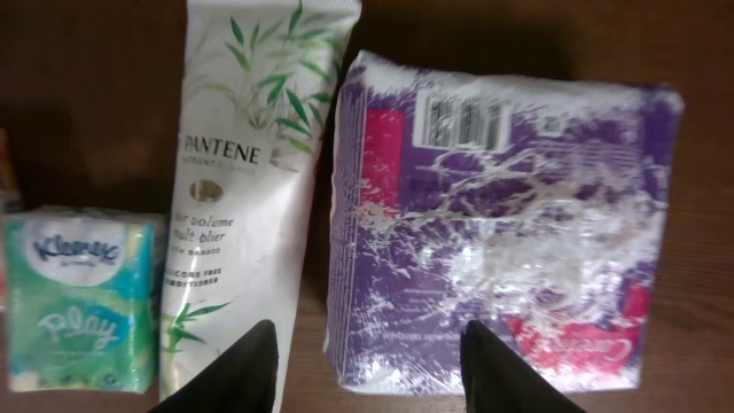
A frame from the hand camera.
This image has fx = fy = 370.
Please state the horizontal and vertical adjustment that aligns the gripper's axis with the purple pack located at (502,170). [metres] Round it.
Right 0.05 m, up 0.03 m
In gripper-forward terms, how far away is the purple pack located at (502,170) from the tips (metres)? Round it.
0.05 m
